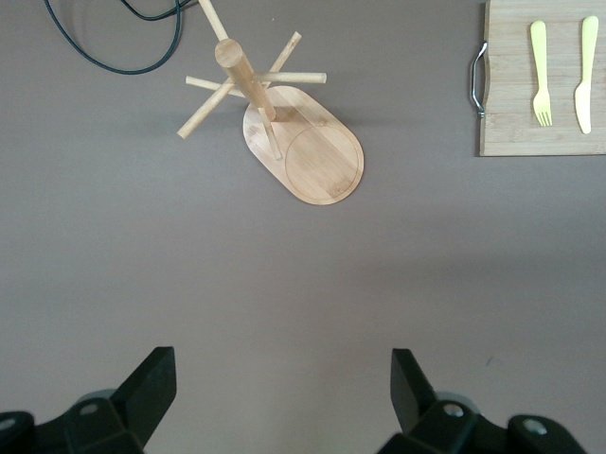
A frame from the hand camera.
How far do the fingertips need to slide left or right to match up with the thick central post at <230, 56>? 5.5 cm to the left
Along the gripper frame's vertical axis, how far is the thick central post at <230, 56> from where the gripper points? 19.9 cm up
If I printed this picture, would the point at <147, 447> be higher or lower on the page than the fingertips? lower
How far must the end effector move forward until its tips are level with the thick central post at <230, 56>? 16.9 cm
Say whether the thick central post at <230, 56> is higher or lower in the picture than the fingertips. higher
